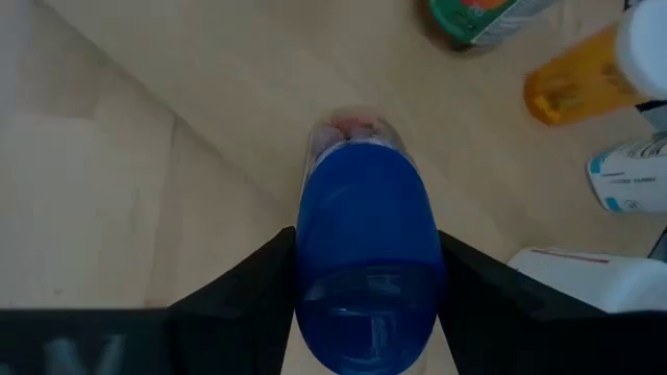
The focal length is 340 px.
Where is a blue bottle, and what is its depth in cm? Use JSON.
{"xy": [369, 258], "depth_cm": 7.6}
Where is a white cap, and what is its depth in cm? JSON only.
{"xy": [642, 27], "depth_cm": 13.9}
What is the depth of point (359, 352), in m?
0.087
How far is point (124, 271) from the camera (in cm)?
20.1
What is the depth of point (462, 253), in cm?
8.6
